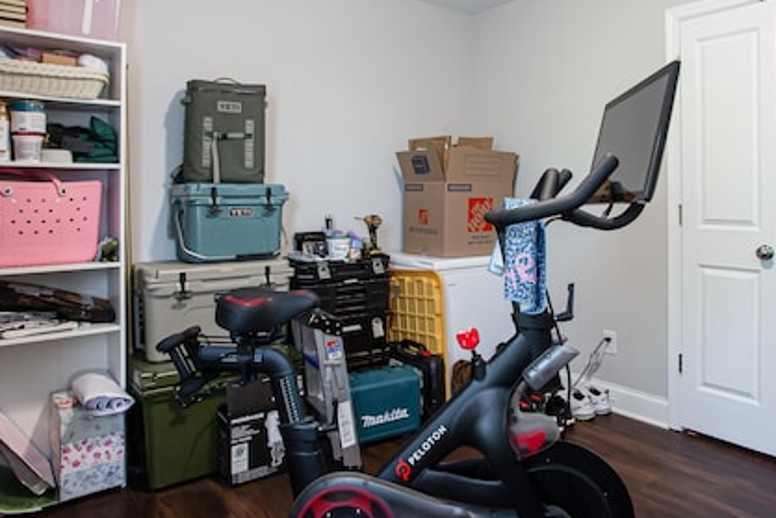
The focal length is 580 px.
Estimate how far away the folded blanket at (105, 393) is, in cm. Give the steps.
Endpoints: (72, 396), (131, 396)
True span ≈ 24.4 cm
Span in the image = 131 - 72 = 59 px
Depth = focal length * true span / span in the image = 580 * 24.4 / 59 = 239.9 cm
